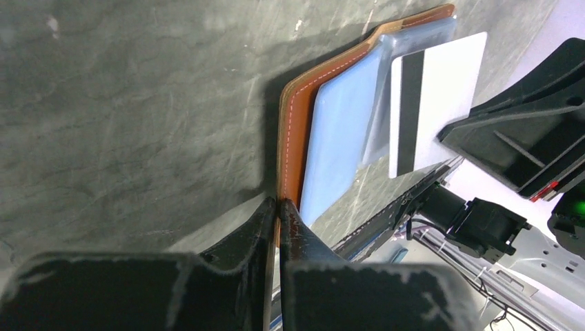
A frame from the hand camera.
> Quick one: lateral offset from the jaws to the white credit card located at 435,72, in cm? A rough figure will do. Use a full sentence.
The lateral move that lines the hand up with the white credit card located at 435,72 is 8cm to the right.
> What is the remaining forward travel for the fingers to reach the white credit card located at 435,72, in cm? A rough figure will do. Use a full sentence.
Depth-wise, along the approach, the white credit card located at 435,72 lies in front of the fingers by 6cm.
